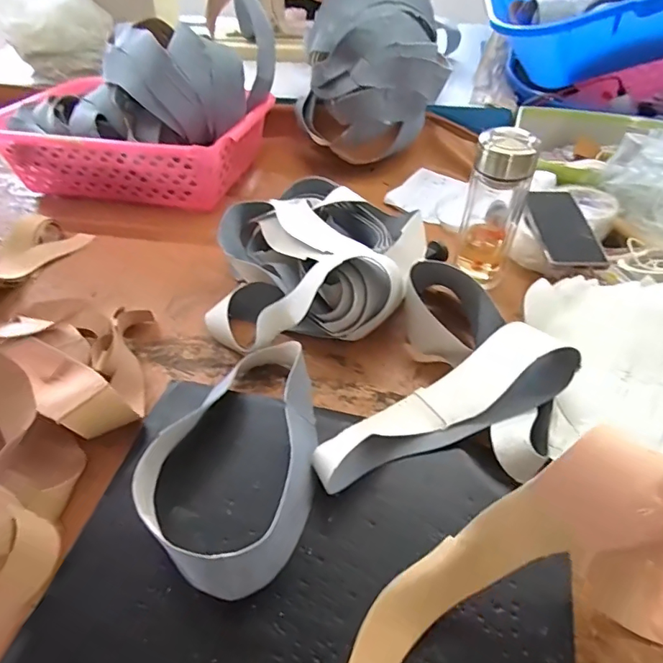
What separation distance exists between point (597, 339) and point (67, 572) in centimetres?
56.9

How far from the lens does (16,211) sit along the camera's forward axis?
0.789m

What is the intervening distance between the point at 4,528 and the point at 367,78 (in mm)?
787

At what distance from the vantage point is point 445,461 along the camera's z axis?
46.2 cm

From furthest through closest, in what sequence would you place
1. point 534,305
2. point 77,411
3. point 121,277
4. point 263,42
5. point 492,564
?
1. point 263,42
2. point 121,277
3. point 534,305
4. point 77,411
5. point 492,564

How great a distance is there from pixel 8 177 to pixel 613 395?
1.049 m

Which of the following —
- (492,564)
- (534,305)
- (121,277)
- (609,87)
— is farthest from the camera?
(609,87)

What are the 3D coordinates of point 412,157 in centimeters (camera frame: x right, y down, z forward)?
(15.4, -33.1, 90.6)

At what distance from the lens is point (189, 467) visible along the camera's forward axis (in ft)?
1.529

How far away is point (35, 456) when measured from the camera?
467mm

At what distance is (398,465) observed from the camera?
1.511 feet

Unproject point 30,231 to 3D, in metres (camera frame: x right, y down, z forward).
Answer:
(-0.449, -0.150, 0.711)

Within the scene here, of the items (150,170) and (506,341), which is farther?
(150,170)

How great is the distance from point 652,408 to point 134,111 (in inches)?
31.75

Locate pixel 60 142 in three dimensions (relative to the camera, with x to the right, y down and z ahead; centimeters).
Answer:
(-40.9, -28.5, 71.9)

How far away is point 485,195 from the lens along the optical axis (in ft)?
2.206

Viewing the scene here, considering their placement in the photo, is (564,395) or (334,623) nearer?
(334,623)

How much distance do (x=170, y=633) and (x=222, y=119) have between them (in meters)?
0.683

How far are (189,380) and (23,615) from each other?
0.820ft

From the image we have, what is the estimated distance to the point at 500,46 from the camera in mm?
1048

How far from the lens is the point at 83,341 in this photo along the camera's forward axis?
1.758ft

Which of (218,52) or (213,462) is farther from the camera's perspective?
(218,52)

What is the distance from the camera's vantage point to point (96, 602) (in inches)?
15.03
